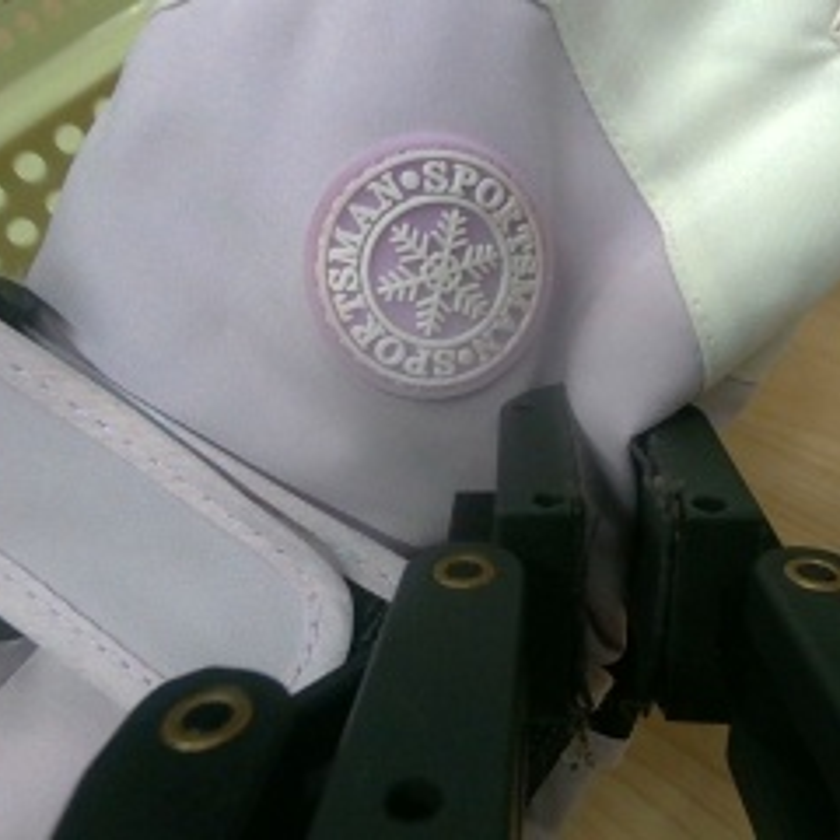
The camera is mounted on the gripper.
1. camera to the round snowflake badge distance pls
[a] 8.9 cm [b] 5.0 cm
[a]
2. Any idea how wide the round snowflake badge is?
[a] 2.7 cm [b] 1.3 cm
[a]
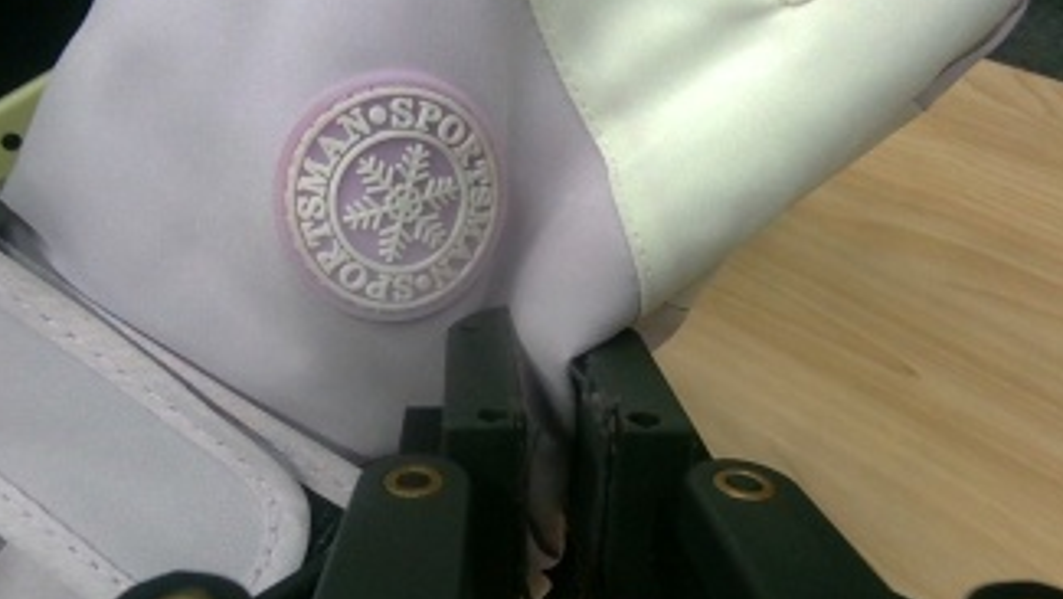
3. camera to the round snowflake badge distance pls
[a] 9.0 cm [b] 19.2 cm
[a]
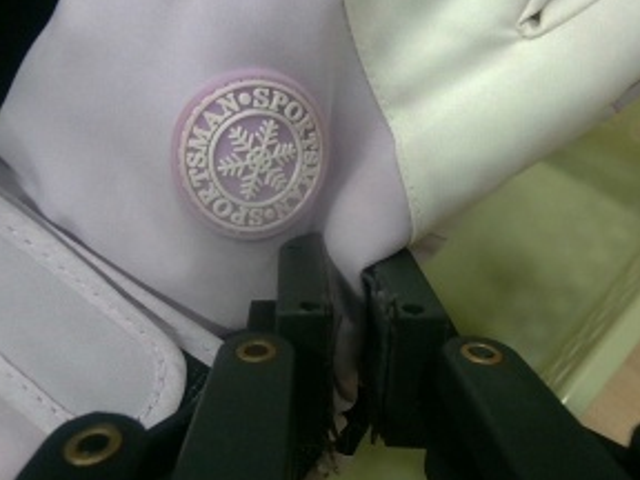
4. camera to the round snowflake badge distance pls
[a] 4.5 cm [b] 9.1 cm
[b]
